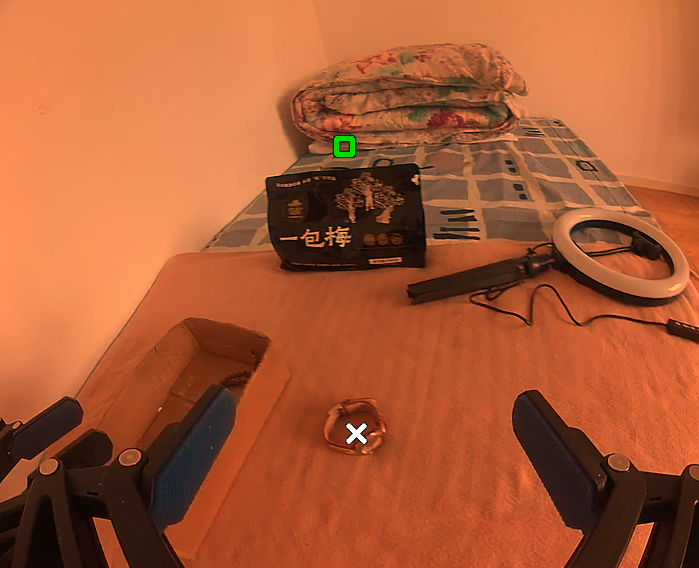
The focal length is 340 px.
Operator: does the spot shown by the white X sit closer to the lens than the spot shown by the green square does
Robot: yes
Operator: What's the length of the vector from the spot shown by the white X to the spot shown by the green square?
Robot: around 965 millimetres
